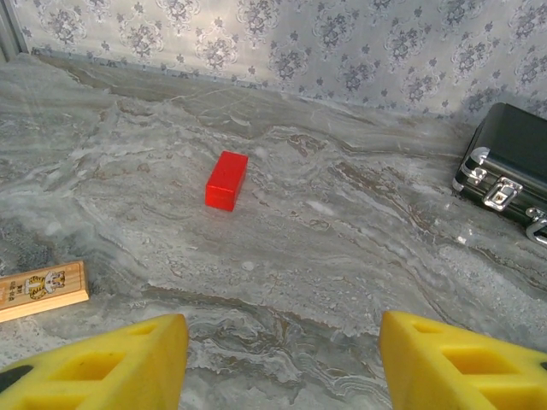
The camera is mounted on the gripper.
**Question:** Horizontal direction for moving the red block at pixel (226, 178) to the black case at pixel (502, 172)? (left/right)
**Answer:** right

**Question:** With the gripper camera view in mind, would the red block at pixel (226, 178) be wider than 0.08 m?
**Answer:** No.

